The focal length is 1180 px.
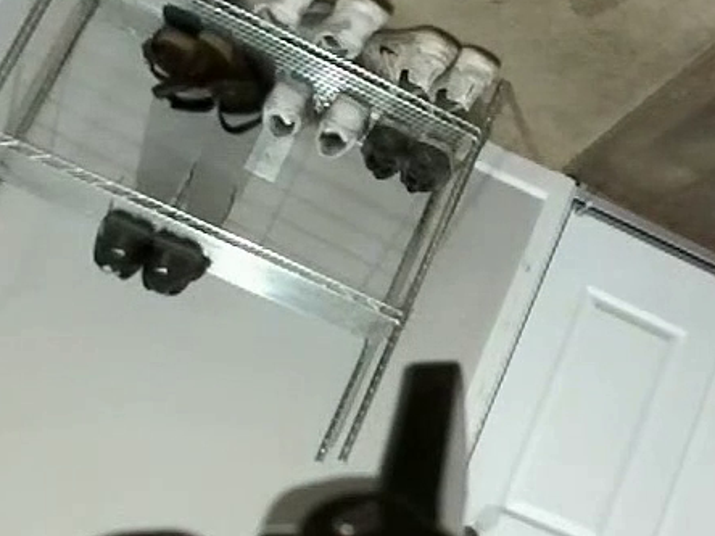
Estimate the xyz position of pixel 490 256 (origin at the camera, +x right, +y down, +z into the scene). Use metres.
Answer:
(0.305, -0.026, 2.691)

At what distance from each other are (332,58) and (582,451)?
41.59 inches

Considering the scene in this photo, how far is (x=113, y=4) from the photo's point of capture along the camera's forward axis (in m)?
2.655

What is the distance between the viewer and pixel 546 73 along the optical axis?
88.71 inches

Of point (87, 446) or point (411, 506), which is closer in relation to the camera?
point (411, 506)

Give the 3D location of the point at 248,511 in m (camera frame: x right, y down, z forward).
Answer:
(-0.223, 0.519, 2.585)

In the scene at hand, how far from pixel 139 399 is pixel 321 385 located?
0.378 metres

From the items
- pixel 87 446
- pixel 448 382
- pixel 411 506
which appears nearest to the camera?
pixel 411 506

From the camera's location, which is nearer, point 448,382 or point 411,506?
point 411,506

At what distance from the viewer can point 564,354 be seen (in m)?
2.701

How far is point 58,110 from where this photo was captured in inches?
105.73

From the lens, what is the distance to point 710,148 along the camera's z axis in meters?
2.239

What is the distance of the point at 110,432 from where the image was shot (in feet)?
8.546

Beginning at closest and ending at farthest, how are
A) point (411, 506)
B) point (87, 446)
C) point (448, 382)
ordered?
point (411, 506), point (448, 382), point (87, 446)

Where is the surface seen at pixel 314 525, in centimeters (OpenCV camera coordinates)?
(-0.4, 2.5, 11.6)

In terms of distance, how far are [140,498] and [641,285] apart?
1211 mm

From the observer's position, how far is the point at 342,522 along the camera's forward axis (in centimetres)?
11.5

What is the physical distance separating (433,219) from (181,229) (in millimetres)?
528

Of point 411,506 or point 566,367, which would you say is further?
point 566,367

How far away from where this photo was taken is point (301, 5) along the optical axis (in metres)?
2.293

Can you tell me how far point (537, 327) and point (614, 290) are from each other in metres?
0.211

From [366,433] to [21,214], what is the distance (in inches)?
34.12

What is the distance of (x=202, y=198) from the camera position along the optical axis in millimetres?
2634
